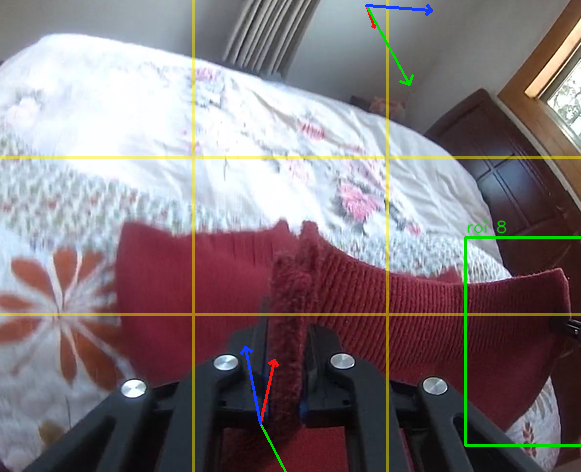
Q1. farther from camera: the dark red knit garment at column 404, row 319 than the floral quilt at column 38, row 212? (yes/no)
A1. No

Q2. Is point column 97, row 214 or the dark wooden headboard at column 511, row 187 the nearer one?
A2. Point column 97, row 214

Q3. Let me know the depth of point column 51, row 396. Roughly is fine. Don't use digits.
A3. Fourteen centimetres

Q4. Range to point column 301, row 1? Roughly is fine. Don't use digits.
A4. One hundred seventeen centimetres

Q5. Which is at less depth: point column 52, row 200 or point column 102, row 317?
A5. Point column 102, row 317

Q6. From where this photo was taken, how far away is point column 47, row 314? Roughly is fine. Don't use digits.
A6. Seventeen centimetres

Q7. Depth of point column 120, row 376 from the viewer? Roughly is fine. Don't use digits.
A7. Eighteen centimetres

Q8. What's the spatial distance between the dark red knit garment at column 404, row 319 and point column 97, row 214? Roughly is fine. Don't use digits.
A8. Thirty-five centimetres

